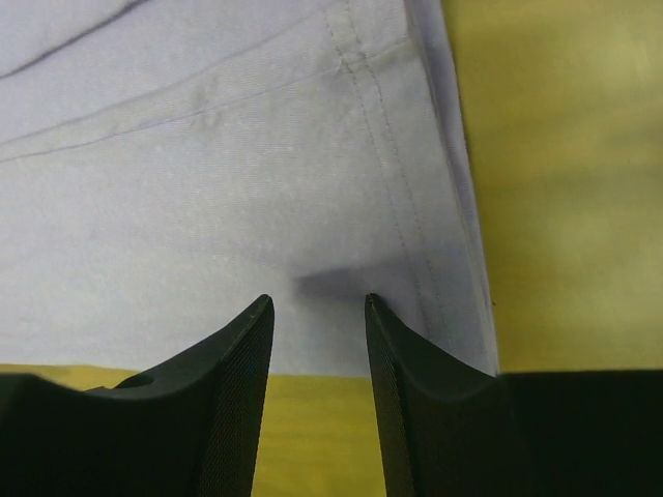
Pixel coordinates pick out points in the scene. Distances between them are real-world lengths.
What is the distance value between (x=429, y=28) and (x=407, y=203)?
0.051 m

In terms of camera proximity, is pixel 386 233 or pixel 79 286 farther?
pixel 79 286

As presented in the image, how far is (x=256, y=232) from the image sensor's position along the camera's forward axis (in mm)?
158

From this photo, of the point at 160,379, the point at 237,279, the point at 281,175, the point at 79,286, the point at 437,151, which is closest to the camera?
the point at 160,379

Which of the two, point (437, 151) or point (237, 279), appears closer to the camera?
point (437, 151)

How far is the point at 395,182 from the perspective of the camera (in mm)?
133

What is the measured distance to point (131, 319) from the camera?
202 mm

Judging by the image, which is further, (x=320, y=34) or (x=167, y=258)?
(x=167, y=258)

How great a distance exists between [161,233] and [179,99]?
58mm

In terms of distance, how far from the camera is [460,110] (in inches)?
4.65

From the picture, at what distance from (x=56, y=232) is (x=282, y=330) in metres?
0.126

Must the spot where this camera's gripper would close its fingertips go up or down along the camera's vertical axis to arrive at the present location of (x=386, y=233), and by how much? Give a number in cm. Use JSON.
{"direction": "up", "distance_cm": 2.6}

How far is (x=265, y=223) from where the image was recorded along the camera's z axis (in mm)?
156

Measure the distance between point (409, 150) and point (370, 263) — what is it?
42 millimetres

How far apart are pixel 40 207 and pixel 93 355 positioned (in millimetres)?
85

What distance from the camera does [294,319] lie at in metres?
0.166

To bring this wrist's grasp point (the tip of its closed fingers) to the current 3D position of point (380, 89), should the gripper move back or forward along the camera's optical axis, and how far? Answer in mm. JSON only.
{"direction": "back", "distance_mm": 24}

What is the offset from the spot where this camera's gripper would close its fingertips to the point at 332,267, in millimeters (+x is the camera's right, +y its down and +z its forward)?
(5, -13, 3)

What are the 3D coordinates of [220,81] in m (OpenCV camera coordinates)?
(-0.040, -0.060, 0.142)

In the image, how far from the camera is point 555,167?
0.114m

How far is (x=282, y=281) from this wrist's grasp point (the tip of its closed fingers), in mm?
21

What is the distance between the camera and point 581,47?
4.06 inches

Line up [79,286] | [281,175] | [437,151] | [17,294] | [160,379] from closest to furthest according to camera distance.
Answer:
[160,379]
[437,151]
[281,175]
[79,286]
[17,294]

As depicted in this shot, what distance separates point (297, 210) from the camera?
0.149 meters

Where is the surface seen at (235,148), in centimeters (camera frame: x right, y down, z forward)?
(-3.6, -3.8, 15.0)

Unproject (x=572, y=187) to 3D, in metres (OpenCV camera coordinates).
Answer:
(0.067, -0.018, 0.114)

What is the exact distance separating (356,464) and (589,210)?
14.0 centimetres
